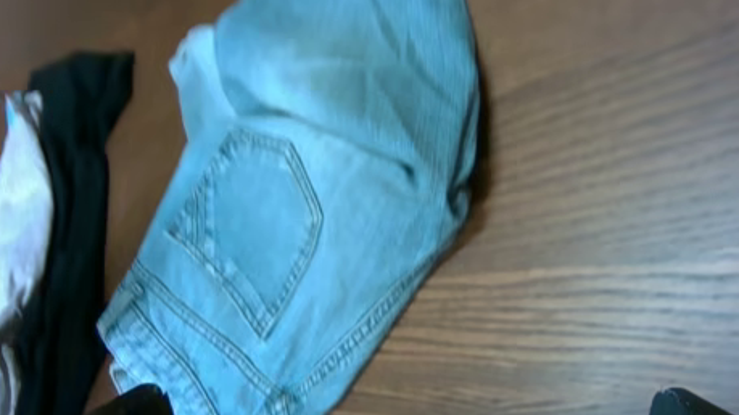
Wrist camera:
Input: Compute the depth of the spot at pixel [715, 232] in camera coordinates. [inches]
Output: approximately 9.6 inches
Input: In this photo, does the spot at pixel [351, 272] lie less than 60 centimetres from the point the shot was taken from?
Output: yes
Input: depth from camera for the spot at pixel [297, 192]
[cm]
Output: approximately 37.2 centimetres
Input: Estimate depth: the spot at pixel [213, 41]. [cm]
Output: approximately 48.3 centimetres
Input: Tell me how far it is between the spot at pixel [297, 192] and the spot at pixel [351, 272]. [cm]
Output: approximately 7.1 centimetres
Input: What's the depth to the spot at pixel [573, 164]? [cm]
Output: approximately 29.5 centimetres
